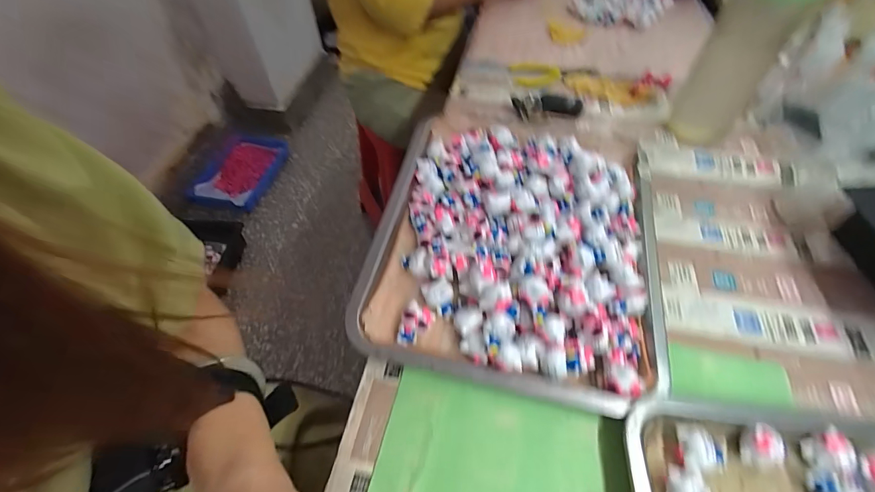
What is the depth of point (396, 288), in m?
0.345
